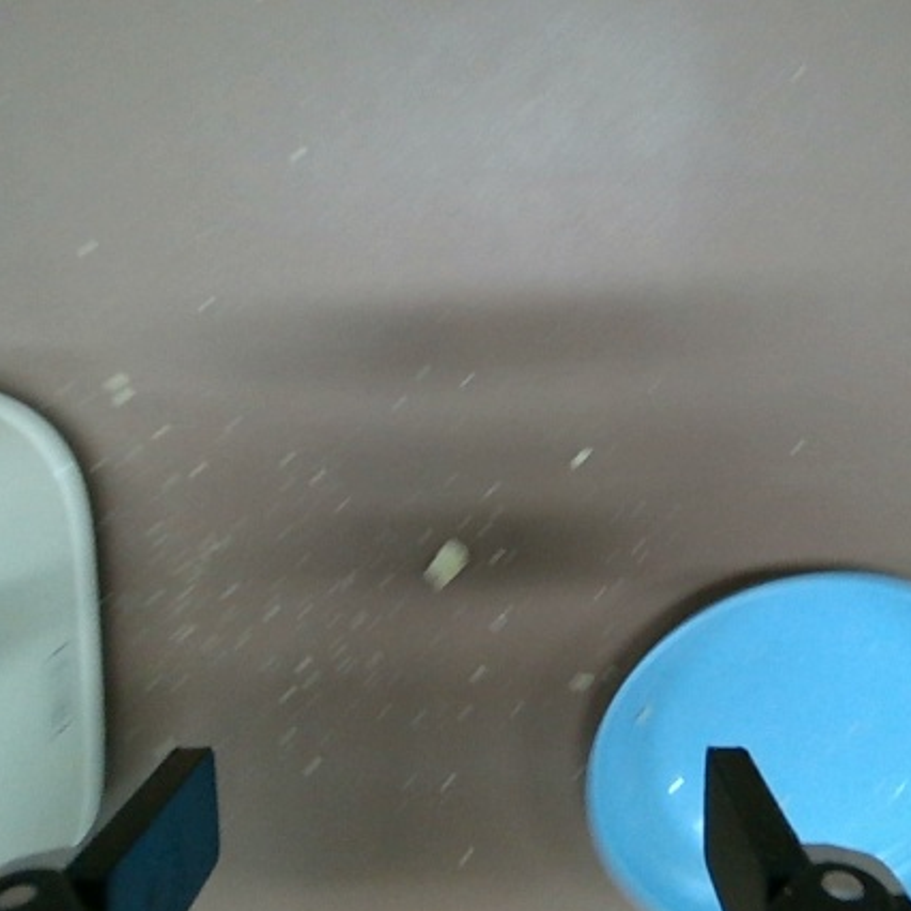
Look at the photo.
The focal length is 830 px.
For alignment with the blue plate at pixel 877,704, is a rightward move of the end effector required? yes
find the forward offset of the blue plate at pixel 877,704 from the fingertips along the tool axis about 8.2 inches
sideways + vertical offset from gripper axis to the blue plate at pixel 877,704 right by 6.9 inches / down by 2.9 inches
